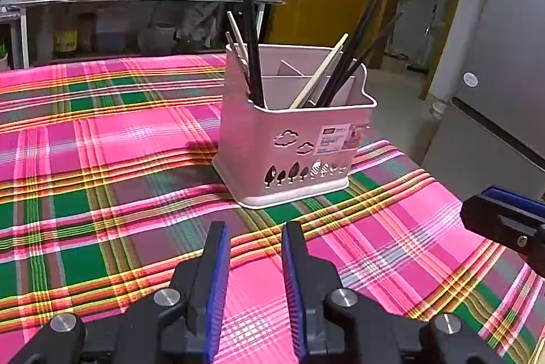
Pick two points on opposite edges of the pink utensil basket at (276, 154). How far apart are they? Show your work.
Actual span ≈ 17.9 cm
Edge pixels: (286, 202), (305, 47)
Apparent span = √((305 − 286)² + (202 − 47)²) = 156 px
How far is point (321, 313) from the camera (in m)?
0.075
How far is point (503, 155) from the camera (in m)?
0.947
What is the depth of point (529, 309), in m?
0.257
